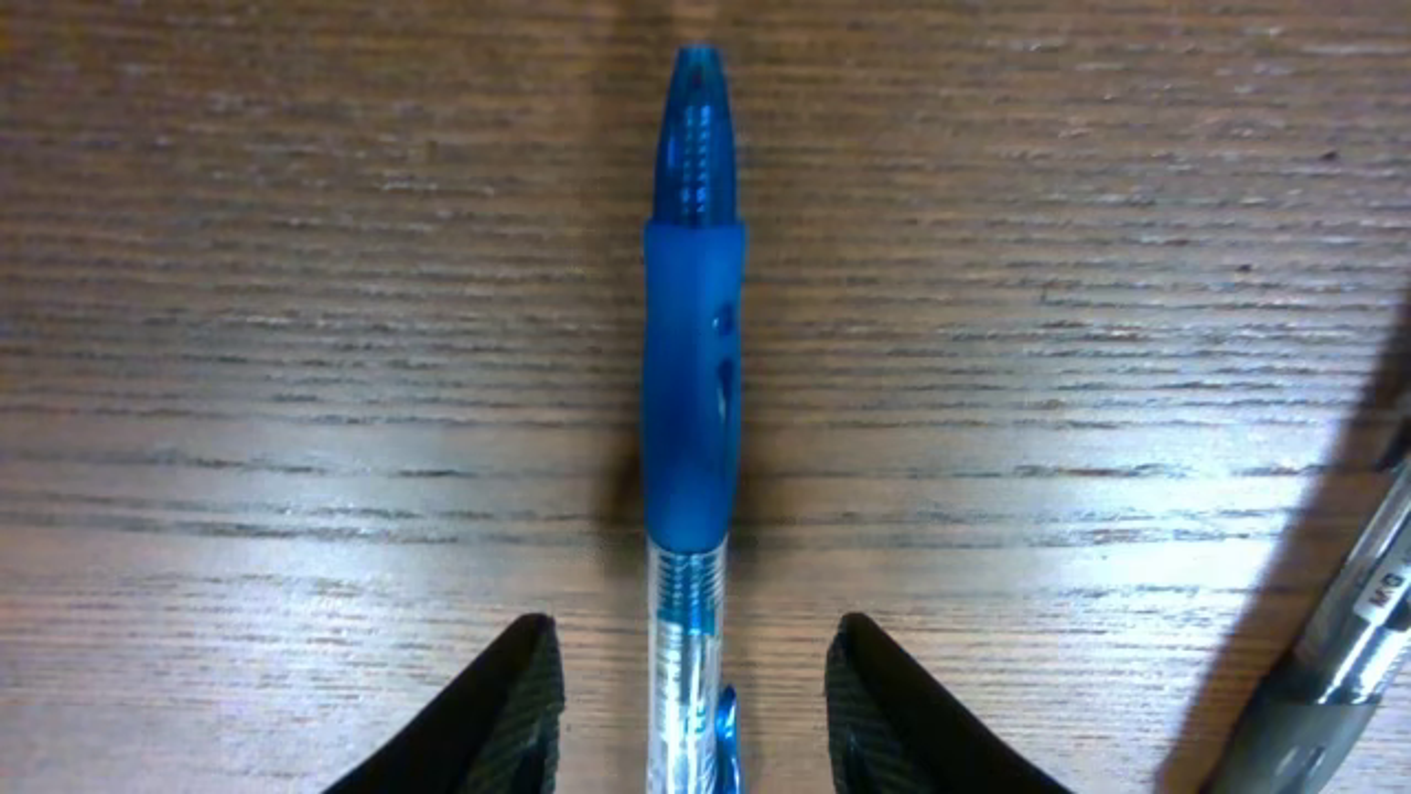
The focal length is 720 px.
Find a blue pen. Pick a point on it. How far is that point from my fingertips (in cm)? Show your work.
Where the fingertips would meet: at (700, 652), depth ≈ 9.5 cm
Blue pen: at (693, 378), depth ≈ 8.1 cm
Forward = object depth - fingertip depth = 8.1 - 9.5 = -1.4 cm
Right of the fingertips ≈ -0.1 cm
Down from the fingertips ≈ -3.6 cm
Total distance = √(forward² + right² + down²) = √((-1.4)² + (-0.1)² + (-3.6)²) = 3.9 cm
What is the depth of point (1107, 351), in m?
0.090
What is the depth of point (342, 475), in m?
0.100
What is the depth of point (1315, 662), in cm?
10.4
